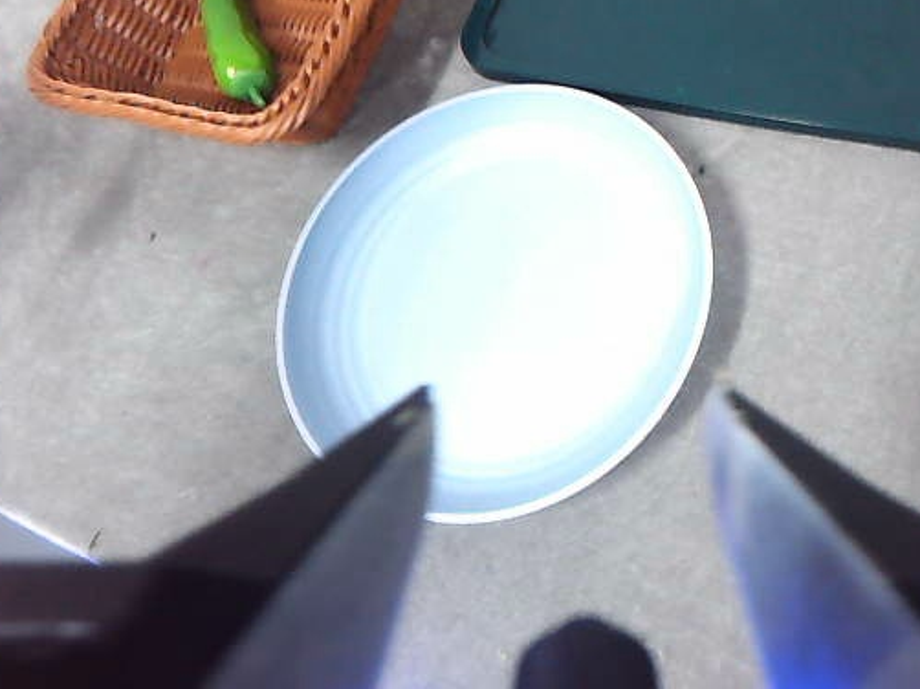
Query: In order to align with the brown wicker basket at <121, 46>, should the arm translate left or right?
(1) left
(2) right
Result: 1
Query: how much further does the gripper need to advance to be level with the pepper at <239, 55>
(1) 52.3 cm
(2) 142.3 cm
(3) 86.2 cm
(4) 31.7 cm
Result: 4
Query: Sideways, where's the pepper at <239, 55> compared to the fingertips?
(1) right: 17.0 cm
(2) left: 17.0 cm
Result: 2
